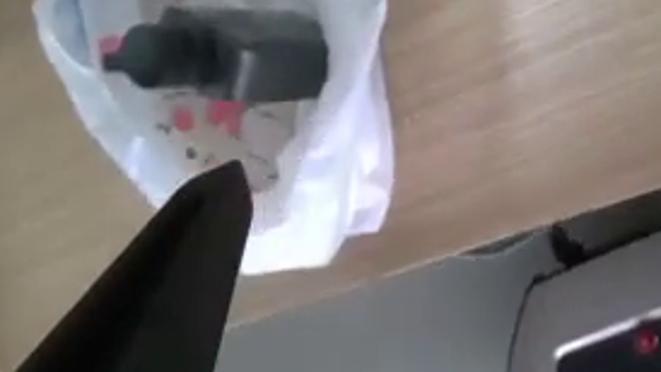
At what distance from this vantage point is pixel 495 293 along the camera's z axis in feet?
4.059

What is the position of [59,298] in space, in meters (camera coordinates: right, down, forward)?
(-0.215, 0.092, 0.697)

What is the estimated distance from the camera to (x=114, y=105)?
0.533 metres

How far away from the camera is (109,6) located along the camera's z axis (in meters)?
0.575

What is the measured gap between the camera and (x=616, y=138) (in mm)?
402

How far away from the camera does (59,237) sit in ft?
2.240

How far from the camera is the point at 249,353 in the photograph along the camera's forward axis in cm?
159.5

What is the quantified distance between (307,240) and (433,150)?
9.0 cm

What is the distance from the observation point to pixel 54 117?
663mm

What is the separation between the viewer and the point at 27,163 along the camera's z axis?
2.268ft

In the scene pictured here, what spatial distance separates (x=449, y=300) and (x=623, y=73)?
932mm

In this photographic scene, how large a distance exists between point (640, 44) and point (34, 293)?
0.540 m

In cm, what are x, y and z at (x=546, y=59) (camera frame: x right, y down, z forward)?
(11.7, -7.0, 41.9)

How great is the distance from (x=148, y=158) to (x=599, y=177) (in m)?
0.281

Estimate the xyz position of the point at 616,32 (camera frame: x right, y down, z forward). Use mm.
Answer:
(148, -81, 395)

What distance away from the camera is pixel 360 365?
4.700ft

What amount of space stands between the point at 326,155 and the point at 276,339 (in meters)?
1.147
